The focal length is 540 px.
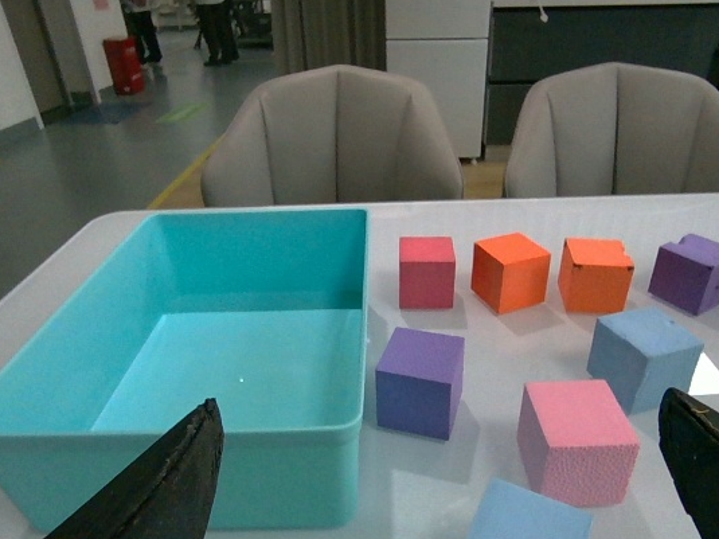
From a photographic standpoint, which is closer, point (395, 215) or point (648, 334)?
point (648, 334)

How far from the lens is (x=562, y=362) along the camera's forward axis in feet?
1.648

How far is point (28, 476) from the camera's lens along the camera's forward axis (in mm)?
324

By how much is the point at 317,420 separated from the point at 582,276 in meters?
0.305

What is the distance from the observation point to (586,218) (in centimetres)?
78.6

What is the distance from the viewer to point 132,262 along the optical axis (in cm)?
53.5

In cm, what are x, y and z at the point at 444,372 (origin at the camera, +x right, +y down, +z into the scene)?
(6.3, 7.7, 39.7)

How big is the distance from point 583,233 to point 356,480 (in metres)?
0.543

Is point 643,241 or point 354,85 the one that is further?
point 354,85

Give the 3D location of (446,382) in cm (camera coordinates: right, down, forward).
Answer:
(6.4, 8.3, 38.9)

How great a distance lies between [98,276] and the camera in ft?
1.559

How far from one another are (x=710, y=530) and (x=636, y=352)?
1.212 ft

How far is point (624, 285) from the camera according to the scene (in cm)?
54.0

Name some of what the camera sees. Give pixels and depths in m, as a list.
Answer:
- teal bin (217, 343): 0.549 m

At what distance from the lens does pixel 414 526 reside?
1.178 feet

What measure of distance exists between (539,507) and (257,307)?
0.383 meters

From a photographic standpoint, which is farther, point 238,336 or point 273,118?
point 273,118

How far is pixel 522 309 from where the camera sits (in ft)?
1.903
